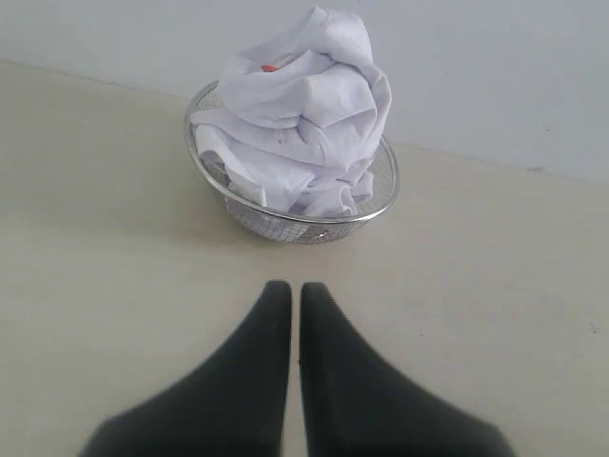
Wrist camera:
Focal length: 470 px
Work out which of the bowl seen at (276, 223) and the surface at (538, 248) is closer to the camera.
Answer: the bowl seen at (276, 223)
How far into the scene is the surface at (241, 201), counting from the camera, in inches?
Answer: about 14.4 inches
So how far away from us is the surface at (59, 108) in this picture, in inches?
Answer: about 22.3 inches
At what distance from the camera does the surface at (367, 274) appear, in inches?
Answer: about 16.1 inches
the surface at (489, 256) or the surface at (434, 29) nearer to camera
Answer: the surface at (489, 256)
